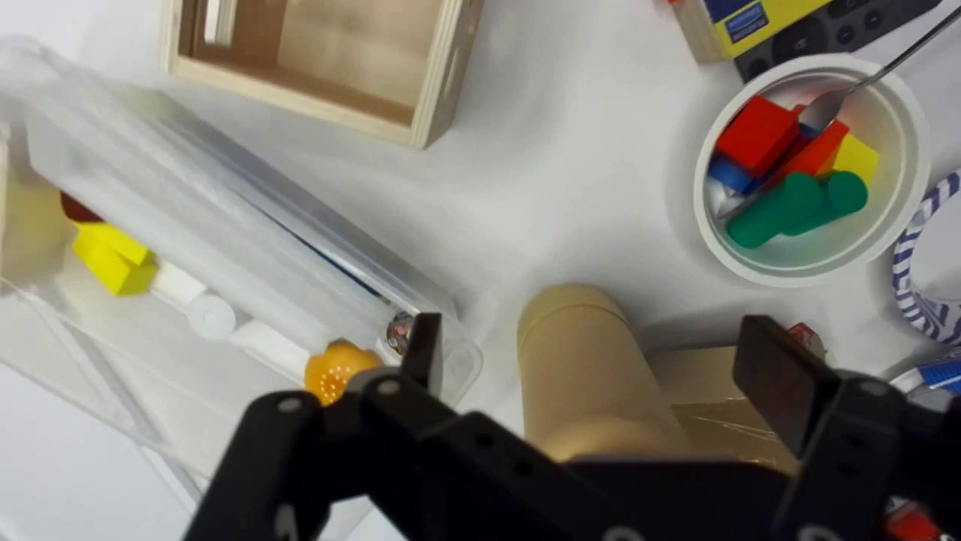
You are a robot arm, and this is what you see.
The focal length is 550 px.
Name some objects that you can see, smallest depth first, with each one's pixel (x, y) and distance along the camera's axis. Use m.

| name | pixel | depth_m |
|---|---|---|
| beige cylinder | [588, 387] | 0.311 |
| red block | [763, 130] | 0.356 |
| clear plastic container | [258, 275] | 0.357 |
| green cylinder block | [799, 196] | 0.365 |
| green cylinder block | [846, 194] | 0.366 |
| white bowl | [886, 116] | 0.372 |
| red block | [810, 161] | 0.376 |
| yellow block | [853, 155] | 0.385 |
| metal spoon | [823, 110] | 0.390 |
| wooden box | [391, 70] | 0.402 |
| cardboard box | [34, 229] | 0.417 |
| roll of tape | [212, 317] | 0.423 |
| cardboard box | [717, 418] | 0.428 |
| roll of tape | [939, 319] | 0.431 |
| yellow block | [106, 234] | 0.432 |
| yellow block | [117, 273] | 0.436 |
| orange toy | [327, 375] | 0.464 |

